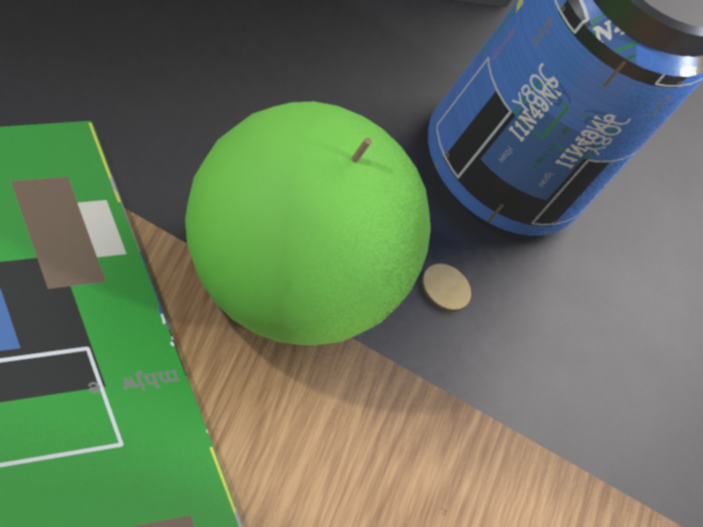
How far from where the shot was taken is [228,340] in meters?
0.617

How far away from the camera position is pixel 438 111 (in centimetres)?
69.9

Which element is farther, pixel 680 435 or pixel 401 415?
pixel 680 435

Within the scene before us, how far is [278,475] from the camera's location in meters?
0.597

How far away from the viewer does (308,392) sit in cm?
62.0

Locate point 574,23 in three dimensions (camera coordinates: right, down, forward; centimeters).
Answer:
(7.4, -8.0, 62.0)

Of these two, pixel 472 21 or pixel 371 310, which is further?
pixel 472 21

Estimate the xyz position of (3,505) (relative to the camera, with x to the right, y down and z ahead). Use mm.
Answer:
(-100, 70, 539)

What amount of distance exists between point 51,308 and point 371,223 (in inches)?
4.06

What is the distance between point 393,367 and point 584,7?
0.137 m

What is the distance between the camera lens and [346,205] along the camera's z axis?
0.574 meters

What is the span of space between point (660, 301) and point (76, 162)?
234 mm

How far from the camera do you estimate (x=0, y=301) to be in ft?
1.891

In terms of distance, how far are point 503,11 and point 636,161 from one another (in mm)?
82

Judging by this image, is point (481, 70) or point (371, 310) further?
point (481, 70)

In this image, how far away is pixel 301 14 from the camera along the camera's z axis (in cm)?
71.6

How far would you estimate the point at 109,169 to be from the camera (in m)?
0.624

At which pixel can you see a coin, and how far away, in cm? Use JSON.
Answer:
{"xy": [445, 287], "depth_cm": 66.8}
